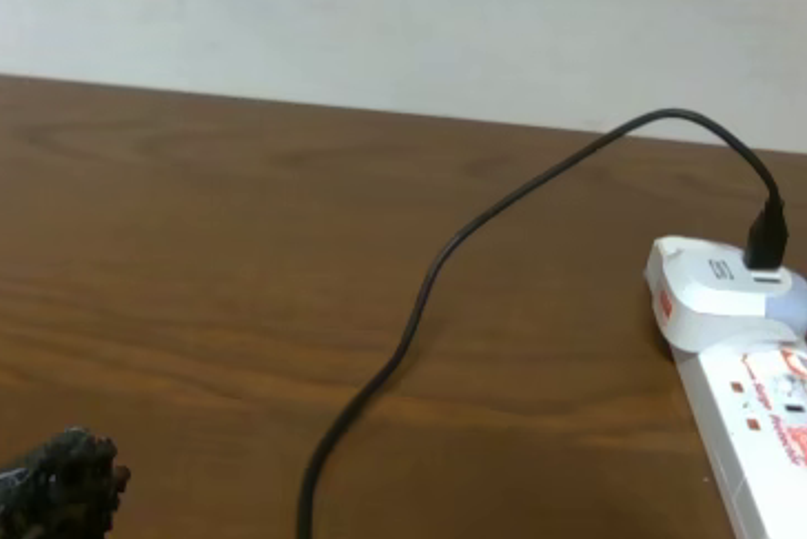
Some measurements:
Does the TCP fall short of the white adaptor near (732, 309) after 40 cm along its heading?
no
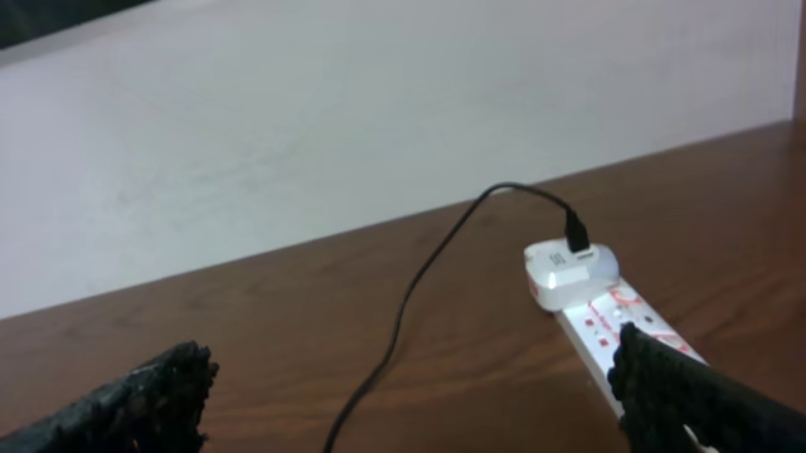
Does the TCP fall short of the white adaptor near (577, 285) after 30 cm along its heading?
no
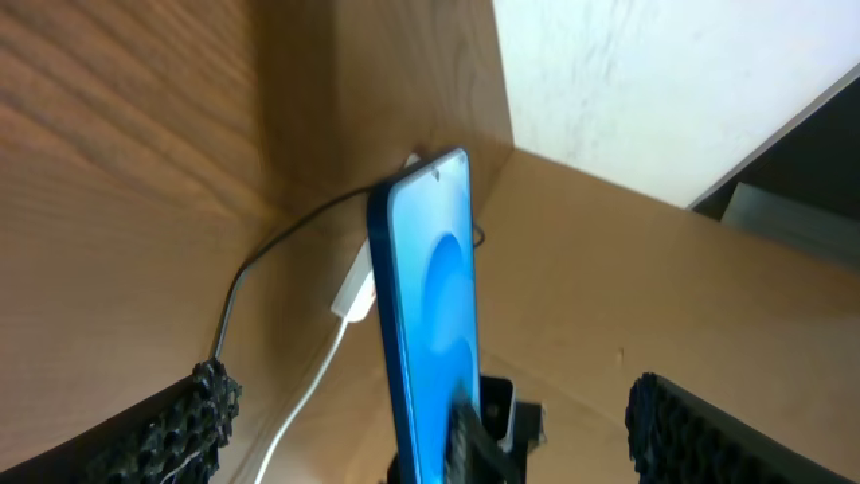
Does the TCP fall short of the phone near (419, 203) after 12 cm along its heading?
no
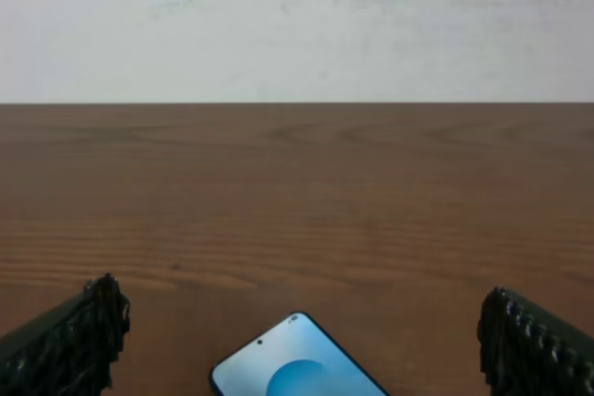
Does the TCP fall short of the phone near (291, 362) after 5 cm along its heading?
yes
